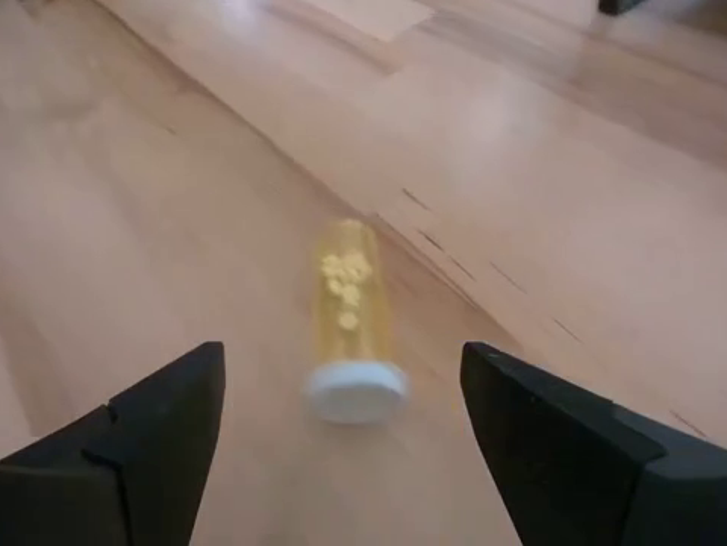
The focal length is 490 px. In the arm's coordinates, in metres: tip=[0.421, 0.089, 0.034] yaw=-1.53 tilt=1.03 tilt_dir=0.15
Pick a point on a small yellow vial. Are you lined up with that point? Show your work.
Small yellow vial: at (358, 384)
Where the gripper would land, going straight down: (364, 436)
Offset right in the image ≈ 0.000 m
Offset up in the image ≈ 0.006 m
Image right, in the arm's axes = (cos(yaw), sin(yaw)) = (cos(-1.53), sin(-1.53)) = (0.041, -0.999)
Image up, in the arm's axes = (-sin(yaw), cos(yaw)) = (0.999, 0.041)
Move = offset right * image right + offset up * image up = 0.000 * (0.041, -0.999) + 0.006 * (0.999, 0.041) = (0.006, 0.000) m
Target = tip + move = (0.421, 0.089) + (0.006, 0.000) = (0.427, 0.089) m
Length of the move = sqrt(0.006^2 + 0.000^2) = 0.006 m
Lined up (within 0.02 m)? 0.006 < 0.02, so yes
